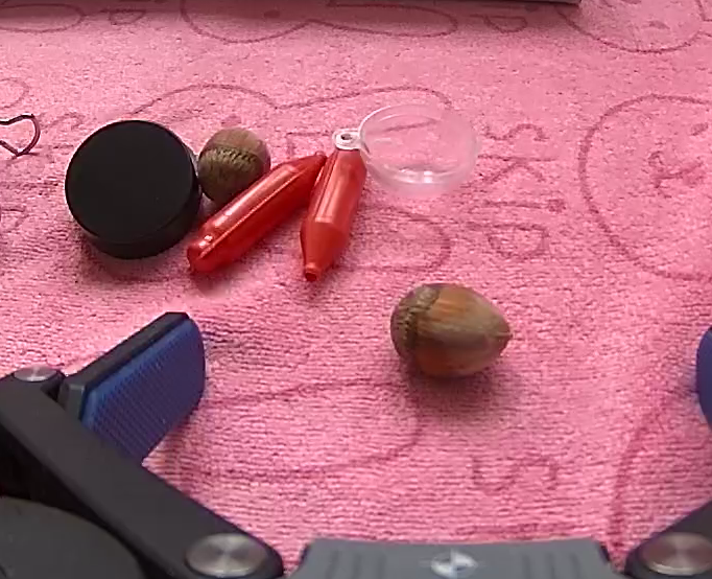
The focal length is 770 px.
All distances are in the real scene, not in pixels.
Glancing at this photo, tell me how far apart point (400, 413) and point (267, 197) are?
62 mm

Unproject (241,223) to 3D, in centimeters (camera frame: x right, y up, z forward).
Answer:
(-2.6, 1.5, 17.9)

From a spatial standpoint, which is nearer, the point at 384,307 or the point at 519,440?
the point at 519,440

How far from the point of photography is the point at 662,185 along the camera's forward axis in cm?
19.3

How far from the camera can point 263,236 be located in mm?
188

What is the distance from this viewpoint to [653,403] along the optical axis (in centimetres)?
14.9

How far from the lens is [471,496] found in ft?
0.46

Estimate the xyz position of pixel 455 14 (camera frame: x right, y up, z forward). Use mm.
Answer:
(34, 96, 259)

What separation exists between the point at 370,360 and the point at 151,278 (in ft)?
0.19

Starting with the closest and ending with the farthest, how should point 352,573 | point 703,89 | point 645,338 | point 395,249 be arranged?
1. point 352,573
2. point 645,338
3. point 395,249
4. point 703,89

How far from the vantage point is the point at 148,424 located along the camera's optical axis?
0.12 metres

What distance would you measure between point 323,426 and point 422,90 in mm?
118

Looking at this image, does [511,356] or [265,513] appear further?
[511,356]

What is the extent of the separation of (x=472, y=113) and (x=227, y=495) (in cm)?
13.1

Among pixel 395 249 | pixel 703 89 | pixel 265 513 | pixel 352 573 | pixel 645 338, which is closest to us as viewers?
pixel 352 573

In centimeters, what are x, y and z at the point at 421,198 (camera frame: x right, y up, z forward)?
(1.6, 2.3, 19.4)

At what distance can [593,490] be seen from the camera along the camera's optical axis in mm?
139

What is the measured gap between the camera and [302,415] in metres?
0.15

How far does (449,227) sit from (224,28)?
124 millimetres

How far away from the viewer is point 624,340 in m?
0.16

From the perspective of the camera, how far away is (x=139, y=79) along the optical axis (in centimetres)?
23.8

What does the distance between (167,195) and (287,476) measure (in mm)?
74

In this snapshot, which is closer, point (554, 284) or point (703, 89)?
point (554, 284)
